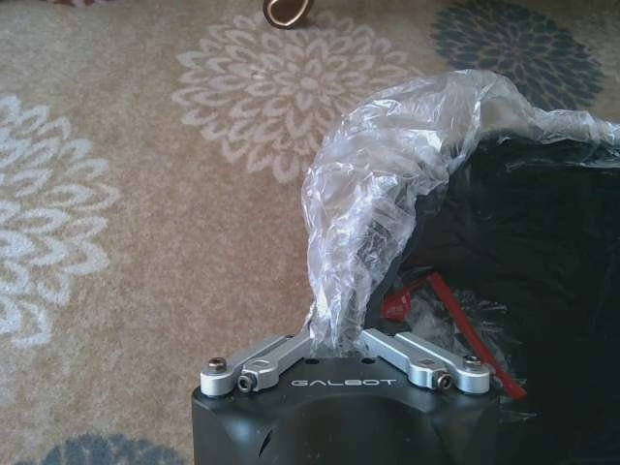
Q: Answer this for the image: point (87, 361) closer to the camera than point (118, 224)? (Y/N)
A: Y
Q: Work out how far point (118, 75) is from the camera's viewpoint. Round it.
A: 62 cm
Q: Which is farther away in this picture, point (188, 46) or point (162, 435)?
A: point (188, 46)
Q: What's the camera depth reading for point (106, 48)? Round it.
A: 64 cm
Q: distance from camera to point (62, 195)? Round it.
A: 50 cm
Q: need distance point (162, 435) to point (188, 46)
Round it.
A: 62 cm
